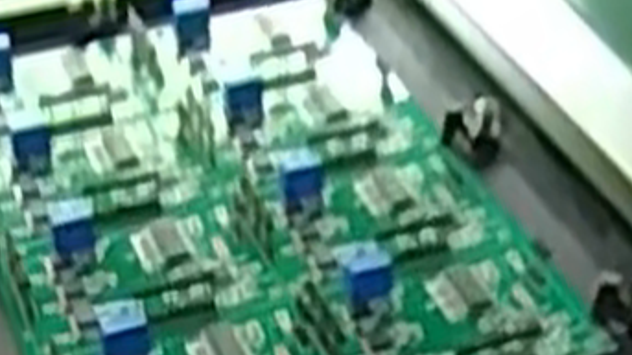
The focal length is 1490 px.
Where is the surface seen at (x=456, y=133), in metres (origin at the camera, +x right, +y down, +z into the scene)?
(0.043, -0.014, 0.472)

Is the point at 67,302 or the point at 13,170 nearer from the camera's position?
the point at 67,302

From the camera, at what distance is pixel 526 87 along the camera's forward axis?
1.689 feet

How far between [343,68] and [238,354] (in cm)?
13.9

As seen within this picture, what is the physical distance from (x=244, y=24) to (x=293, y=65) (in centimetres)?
3.2

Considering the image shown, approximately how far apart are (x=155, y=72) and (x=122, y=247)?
92 millimetres

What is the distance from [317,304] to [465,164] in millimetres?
83

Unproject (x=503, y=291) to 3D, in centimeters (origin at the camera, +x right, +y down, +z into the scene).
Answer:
(5.4, 3.3, 43.2)

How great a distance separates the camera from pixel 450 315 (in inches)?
16.71

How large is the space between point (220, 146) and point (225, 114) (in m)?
0.01

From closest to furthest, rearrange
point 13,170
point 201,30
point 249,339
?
1. point 249,339
2. point 13,170
3. point 201,30

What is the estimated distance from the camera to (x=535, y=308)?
0.43 m

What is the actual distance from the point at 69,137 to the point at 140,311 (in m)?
0.09

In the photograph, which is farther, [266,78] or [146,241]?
[266,78]

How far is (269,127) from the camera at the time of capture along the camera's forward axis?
49.1cm

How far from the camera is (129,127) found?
0.48m

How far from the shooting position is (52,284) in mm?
422

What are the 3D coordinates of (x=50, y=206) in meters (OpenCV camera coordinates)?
(-0.081, 0.009, 0.450)

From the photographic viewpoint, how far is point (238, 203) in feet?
1.46

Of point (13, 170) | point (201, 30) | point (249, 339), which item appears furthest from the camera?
point (201, 30)

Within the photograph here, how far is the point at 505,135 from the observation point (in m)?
0.48

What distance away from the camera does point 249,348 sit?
40.7 centimetres
